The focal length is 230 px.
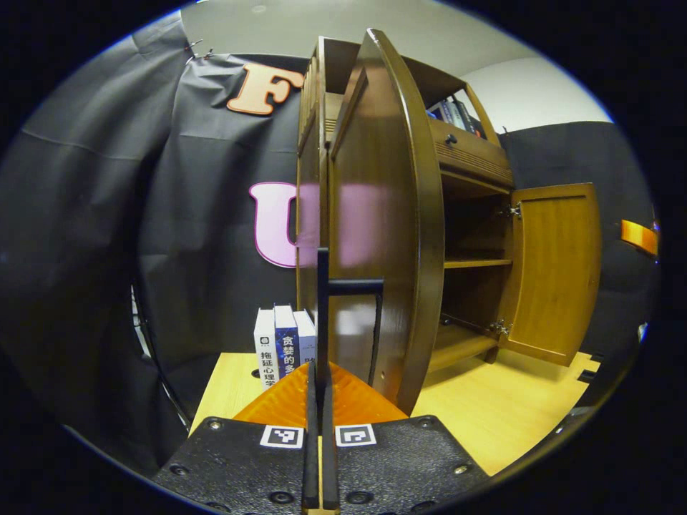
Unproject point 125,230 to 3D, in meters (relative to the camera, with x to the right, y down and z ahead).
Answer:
(-0.436, -0.067, 0.302)

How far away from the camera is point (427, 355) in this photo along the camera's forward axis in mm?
110

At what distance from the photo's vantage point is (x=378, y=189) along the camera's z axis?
0.494 feet

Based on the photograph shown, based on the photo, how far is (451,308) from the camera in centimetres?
80.0

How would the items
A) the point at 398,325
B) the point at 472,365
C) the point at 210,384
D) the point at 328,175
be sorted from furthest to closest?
the point at 472,365, the point at 210,384, the point at 328,175, the point at 398,325

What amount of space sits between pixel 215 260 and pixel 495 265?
822 millimetres

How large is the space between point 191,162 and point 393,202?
1.951 feet

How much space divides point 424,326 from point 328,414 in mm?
66

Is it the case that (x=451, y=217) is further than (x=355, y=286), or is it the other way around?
(x=451, y=217)

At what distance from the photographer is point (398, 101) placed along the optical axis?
0.10m

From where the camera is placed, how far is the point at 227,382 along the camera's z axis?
1.527ft

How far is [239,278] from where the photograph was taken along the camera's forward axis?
0.60m

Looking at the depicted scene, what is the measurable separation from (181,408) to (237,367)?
0.28 metres

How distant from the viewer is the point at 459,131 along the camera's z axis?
43.7 centimetres

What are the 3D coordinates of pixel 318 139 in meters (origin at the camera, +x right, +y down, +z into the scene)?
(-0.037, -0.233, 0.347)

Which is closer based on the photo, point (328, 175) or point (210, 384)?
point (328, 175)

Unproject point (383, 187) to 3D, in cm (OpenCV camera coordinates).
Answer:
(2.7, -5.1, 14.2)

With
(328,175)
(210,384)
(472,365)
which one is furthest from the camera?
(472,365)

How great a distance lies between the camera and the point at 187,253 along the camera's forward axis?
1.562ft

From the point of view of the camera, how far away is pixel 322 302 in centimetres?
10.6

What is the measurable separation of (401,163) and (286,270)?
0.59m

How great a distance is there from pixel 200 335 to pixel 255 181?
21.09 inches

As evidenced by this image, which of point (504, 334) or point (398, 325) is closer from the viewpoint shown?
point (398, 325)
